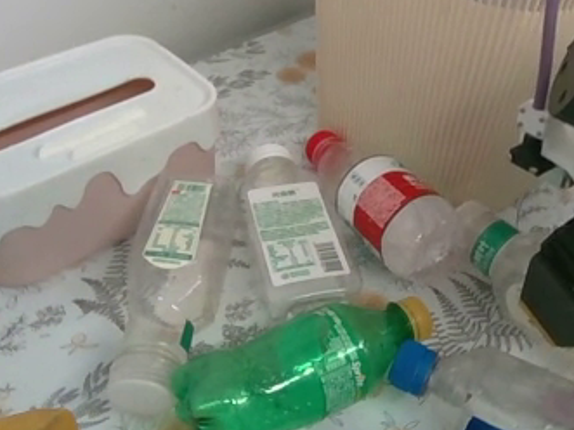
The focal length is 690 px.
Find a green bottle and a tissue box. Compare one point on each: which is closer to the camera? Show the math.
Green bottle: pixel (313, 366), depth: about 37.9 cm
Tissue box: pixel (42, 155), depth: about 43.5 cm
Compare the depths: 37.9 < 43.5
Closer to the camera: green bottle
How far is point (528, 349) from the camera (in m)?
0.47
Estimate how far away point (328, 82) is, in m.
0.57
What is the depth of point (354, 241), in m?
0.53
